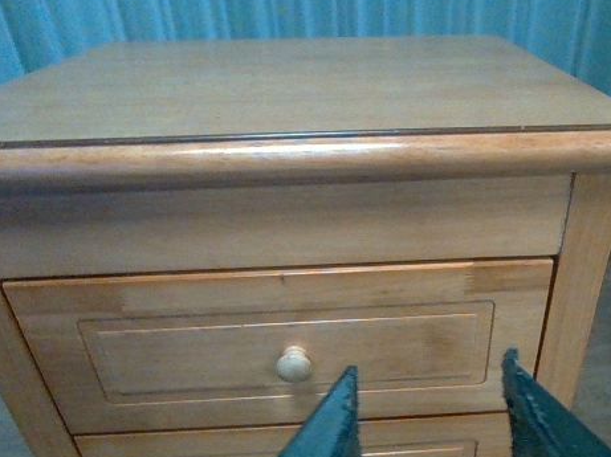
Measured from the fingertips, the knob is 0.290 meters away.
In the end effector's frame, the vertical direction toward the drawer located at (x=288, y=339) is down.
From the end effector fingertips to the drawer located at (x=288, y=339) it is 0.293 meters.
